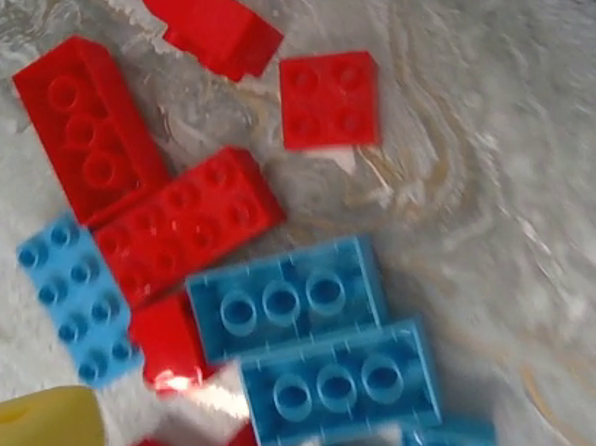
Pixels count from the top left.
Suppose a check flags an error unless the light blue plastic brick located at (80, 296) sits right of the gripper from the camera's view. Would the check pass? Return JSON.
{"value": "no"}
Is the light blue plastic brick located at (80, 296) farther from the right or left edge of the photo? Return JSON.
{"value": "right"}
